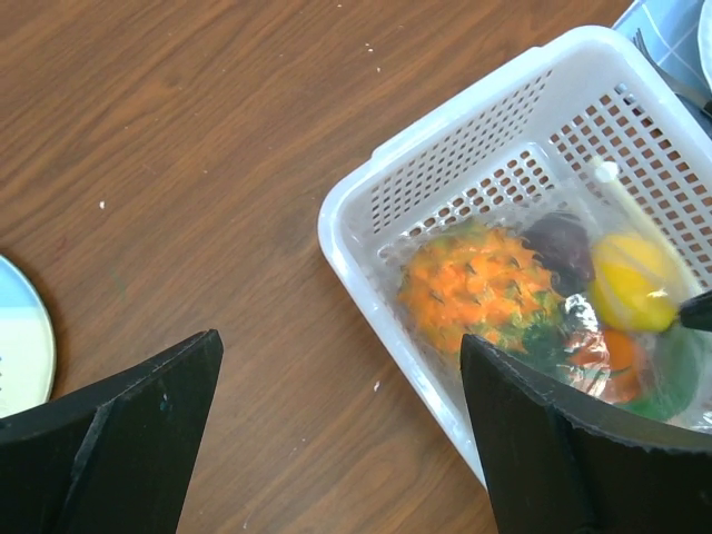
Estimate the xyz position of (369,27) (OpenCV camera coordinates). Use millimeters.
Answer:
(6, -226, 400)

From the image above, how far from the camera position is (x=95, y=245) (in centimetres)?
35.2

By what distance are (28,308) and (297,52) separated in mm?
309

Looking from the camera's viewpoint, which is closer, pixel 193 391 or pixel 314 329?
pixel 193 391

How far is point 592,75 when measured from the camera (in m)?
0.317

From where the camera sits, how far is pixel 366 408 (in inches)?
14.18

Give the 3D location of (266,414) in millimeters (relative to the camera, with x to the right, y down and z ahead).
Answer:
(-79, 117, 351)

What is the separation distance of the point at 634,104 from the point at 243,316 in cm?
34.3

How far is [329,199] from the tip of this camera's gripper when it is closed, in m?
0.138

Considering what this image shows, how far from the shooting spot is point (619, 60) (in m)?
0.308

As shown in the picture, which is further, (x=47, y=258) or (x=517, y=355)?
(x=47, y=258)

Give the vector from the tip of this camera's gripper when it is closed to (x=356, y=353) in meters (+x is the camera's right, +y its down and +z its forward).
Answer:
(0.002, 0.045, 0.216)

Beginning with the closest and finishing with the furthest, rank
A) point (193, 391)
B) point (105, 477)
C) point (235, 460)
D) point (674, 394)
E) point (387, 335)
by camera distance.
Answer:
1. point (105, 477)
2. point (193, 391)
3. point (387, 335)
4. point (674, 394)
5. point (235, 460)

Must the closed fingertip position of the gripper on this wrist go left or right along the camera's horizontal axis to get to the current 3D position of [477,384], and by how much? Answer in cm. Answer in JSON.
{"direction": "right", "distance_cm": 4.2}

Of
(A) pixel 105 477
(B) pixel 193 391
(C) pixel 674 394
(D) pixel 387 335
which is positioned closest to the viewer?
(A) pixel 105 477

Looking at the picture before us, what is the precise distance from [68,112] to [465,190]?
1.137 feet

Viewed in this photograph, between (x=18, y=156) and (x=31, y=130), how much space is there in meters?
0.024

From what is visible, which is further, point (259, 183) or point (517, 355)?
point (259, 183)

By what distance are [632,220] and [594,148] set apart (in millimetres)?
68

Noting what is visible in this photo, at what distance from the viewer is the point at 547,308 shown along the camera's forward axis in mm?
282

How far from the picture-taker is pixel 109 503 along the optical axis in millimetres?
83

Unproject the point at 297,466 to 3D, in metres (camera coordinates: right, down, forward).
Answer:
(-0.053, 0.159, 0.349)

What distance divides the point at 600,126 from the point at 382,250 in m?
0.201

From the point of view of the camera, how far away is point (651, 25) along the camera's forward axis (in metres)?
0.419

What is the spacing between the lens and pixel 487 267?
277 millimetres

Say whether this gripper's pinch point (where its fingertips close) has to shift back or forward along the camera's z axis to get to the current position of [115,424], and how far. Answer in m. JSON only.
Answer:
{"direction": "back", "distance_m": 0.064}

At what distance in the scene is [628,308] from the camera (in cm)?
31.8
